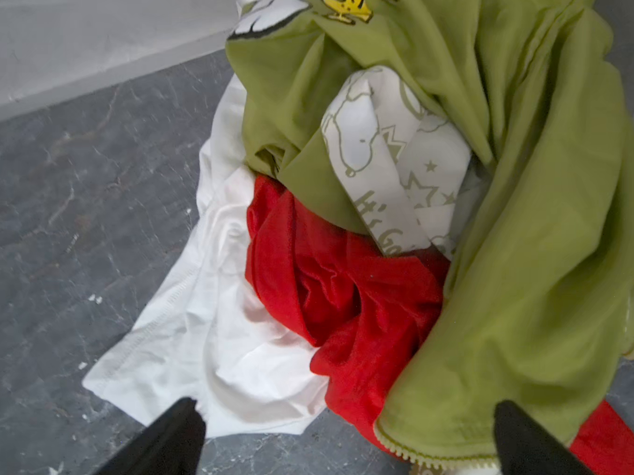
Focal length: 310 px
Would rotating the camera to the right push the white cloth located at 209,332 further from the centre of view?
=> Yes.
Imagine wiping the image blank with a sideways stroke beginning at the left border. Does the white cloth located at 209,332 vanish ahead of the centre point?
=> Yes.
